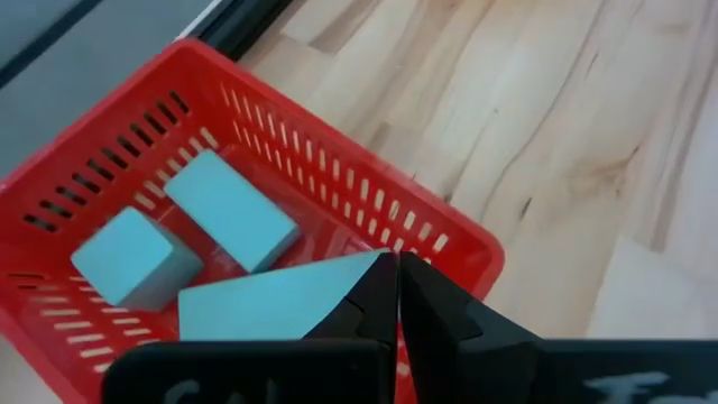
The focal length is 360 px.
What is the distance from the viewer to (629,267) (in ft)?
0.56

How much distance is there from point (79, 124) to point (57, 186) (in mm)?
26

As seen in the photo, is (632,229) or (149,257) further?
(632,229)

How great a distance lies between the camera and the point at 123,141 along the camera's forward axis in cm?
15.2

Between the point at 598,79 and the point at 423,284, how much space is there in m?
0.20

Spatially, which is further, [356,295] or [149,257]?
[149,257]

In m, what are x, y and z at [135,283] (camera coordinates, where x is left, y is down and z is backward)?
(0.086, 0.030, -0.137)

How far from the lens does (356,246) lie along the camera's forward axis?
6.82 inches

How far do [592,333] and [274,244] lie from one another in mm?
146

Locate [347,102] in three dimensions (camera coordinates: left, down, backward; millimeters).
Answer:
(9, -58, -206)

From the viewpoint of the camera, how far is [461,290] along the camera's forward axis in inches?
3.12

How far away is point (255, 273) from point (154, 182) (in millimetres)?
68

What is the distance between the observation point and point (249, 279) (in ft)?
0.49

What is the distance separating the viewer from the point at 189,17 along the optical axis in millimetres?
239

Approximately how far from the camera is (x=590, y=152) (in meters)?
0.19

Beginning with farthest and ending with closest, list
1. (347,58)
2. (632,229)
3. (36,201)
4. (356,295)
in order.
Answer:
(347,58)
(632,229)
(36,201)
(356,295)

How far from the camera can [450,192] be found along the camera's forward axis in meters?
0.18

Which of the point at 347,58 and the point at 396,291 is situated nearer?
the point at 396,291

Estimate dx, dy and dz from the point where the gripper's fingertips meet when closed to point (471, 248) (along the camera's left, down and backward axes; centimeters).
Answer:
(-2.6, -0.5, -1.1)

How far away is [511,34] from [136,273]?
237 millimetres

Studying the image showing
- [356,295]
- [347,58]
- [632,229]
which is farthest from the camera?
[347,58]

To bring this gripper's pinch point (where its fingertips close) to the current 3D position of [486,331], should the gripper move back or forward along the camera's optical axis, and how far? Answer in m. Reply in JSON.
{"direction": "back", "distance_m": 0.049}

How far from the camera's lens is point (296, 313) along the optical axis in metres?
0.14

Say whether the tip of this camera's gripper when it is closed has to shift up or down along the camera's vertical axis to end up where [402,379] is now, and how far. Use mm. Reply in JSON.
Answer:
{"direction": "down", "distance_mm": 52}

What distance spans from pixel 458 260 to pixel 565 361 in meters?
0.09

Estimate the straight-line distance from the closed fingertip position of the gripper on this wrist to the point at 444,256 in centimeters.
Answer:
3.2

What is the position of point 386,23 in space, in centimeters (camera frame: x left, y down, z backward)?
(-1.5, -11.5, -22.7)
